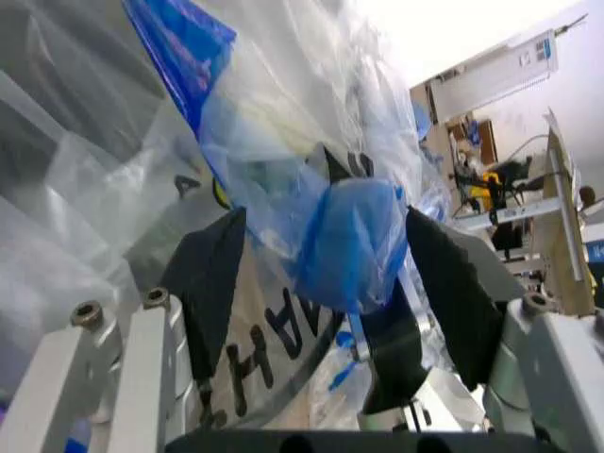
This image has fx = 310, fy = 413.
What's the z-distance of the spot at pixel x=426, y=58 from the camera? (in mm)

About 583 mm from the camera.

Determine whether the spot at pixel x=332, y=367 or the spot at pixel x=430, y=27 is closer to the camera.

It looks like the spot at pixel x=430, y=27 is nearer.

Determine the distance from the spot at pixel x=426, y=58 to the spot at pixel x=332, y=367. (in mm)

They're about 584 mm apart.

